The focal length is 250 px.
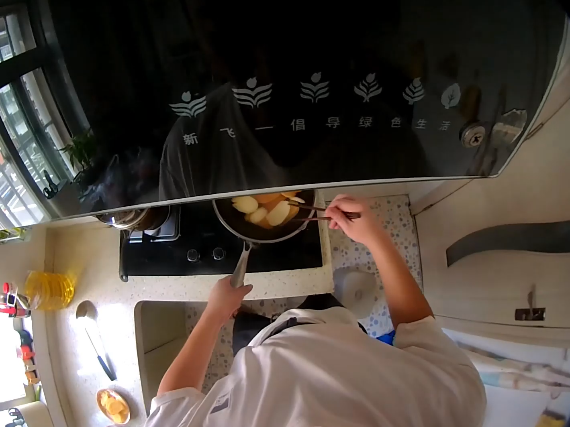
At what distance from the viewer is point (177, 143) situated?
368 mm

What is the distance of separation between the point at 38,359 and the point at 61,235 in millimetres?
645

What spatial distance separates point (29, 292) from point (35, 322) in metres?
0.20

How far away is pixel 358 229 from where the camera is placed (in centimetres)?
48.2

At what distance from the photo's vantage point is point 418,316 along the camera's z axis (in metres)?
0.44

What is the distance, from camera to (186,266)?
3.176 feet

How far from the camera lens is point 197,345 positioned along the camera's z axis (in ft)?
1.46

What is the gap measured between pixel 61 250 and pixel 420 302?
4.501ft

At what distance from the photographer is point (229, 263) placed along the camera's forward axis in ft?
2.92

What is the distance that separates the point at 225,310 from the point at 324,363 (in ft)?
0.94

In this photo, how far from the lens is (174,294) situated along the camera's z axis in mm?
781

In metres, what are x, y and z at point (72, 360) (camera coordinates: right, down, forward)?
(-0.917, 0.681, 0.648)

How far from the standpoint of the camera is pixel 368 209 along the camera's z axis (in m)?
0.48

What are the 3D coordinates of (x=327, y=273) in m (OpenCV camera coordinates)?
(0.147, 0.197, 0.810)

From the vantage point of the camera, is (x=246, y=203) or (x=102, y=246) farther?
(x=102, y=246)

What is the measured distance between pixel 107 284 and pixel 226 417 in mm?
848

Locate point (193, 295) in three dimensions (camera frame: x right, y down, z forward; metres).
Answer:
(-0.312, 0.288, 0.786)

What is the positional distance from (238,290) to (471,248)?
1.39 m

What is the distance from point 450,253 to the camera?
1.24 metres
